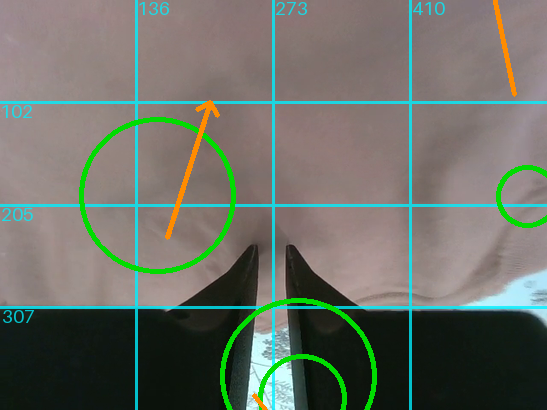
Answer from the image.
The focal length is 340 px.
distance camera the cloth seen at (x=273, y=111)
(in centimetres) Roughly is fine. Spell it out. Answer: twelve centimetres
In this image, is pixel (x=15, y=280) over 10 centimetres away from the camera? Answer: yes
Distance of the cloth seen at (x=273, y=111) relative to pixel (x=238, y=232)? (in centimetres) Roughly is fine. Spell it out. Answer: six centimetres
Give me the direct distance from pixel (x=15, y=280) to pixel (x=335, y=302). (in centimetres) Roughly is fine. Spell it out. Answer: twenty-one centimetres
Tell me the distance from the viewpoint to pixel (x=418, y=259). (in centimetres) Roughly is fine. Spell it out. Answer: seventeen centimetres
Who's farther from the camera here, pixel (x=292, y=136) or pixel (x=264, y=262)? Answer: pixel (x=264, y=262)
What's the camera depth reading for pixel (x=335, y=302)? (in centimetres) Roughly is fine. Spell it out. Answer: eight centimetres
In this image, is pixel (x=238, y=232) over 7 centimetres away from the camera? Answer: yes
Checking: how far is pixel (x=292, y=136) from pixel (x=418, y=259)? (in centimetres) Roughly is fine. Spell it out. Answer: nine centimetres
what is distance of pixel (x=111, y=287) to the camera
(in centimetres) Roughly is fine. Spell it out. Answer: twenty centimetres
